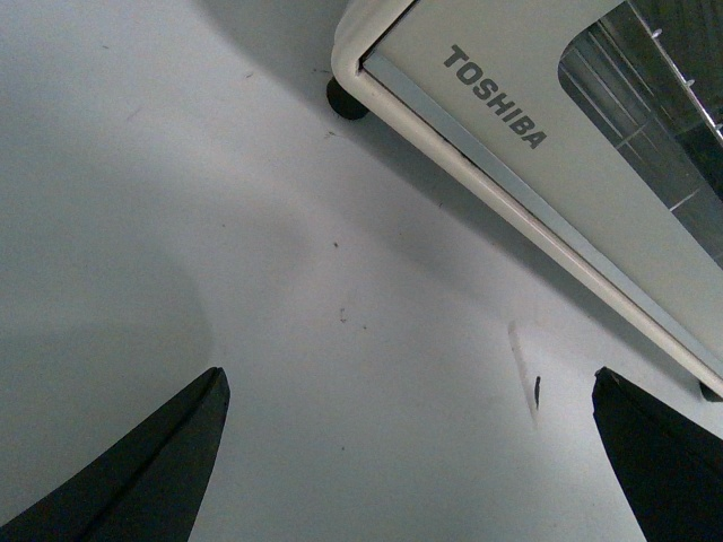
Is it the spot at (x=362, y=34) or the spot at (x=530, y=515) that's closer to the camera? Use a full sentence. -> Between the spot at (x=530, y=515) and the spot at (x=362, y=34), the nearer to the camera turns out to be the spot at (x=362, y=34).
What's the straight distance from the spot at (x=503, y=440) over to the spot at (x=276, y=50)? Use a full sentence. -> The distance of the spot at (x=503, y=440) from the spot at (x=276, y=50) is about 16.9 centimeters.
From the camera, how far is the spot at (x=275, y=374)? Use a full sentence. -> The camera sees the spot at (x=275, y=374) at a depth of 12.5 centimeters.
